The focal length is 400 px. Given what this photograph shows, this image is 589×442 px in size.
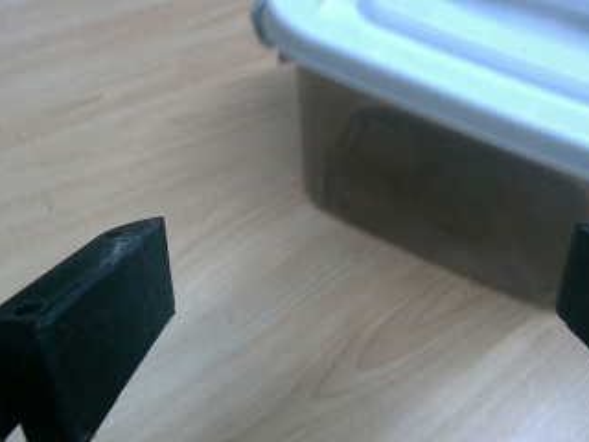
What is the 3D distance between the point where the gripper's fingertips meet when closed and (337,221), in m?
0.16

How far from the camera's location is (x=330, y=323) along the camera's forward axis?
9.02 inches

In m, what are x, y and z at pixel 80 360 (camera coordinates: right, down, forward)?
(-0.033, 0.022, 0.065)

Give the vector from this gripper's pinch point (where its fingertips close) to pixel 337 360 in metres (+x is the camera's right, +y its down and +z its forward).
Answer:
(0.005, 0.069, 0.105)

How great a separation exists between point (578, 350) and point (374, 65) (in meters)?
0.20

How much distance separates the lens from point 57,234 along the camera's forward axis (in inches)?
10.17

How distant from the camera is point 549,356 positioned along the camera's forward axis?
0.22m

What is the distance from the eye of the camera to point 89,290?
6.7 cm

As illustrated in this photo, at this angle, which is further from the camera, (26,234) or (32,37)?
(32,37)

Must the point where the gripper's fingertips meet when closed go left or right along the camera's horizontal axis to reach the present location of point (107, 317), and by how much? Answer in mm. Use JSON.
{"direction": "left", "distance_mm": 51}

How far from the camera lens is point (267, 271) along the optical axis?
24.7cm

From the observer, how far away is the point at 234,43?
377mm

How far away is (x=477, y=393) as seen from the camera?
208 mm

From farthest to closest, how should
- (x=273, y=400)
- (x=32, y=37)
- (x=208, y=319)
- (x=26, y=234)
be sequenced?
1. (x=32, y=37)
2. (x=26, y=234)
3. (x=208, y=319)
4. (x=273, y=400)

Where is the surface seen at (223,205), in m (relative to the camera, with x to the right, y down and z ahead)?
(-0.047, -0.011, 0.274)

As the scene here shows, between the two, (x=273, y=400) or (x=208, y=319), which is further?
(x=208, y=319)

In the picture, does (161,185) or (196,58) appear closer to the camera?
(161,185)

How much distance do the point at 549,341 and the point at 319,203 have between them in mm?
166

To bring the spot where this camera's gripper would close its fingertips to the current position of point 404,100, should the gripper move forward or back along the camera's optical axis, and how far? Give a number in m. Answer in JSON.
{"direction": "forward", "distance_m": 0.042}

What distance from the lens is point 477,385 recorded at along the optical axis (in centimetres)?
21.1

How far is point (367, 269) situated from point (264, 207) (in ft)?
0.27

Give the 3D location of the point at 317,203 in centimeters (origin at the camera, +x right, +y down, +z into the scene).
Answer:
(1.6, -1.2, 27.6)

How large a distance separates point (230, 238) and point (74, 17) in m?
0.29

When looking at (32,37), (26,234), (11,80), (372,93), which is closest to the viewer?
(372,93)

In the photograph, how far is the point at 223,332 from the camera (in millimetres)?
225

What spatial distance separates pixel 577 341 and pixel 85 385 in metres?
0.26

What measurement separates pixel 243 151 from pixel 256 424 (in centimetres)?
18.4
